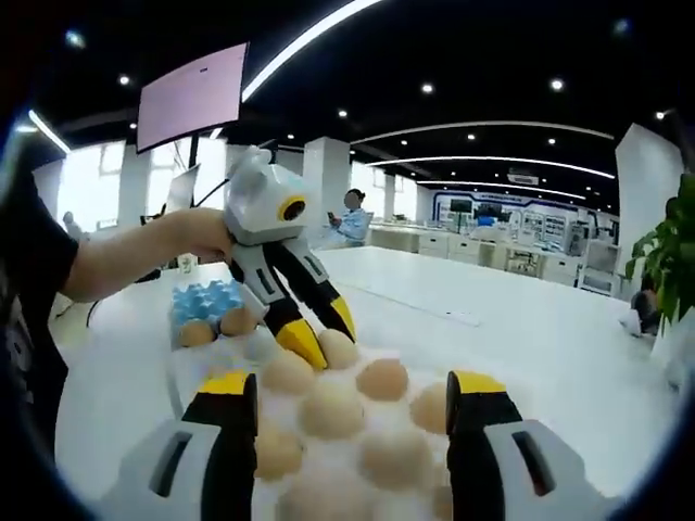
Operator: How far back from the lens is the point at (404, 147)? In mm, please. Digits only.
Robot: 4733
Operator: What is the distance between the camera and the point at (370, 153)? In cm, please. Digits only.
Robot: 513.6
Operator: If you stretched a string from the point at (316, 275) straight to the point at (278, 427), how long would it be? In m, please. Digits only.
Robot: 0.153
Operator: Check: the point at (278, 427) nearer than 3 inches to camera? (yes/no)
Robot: no
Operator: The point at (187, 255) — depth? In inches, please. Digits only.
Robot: 20.1
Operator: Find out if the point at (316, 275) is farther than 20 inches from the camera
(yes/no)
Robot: no
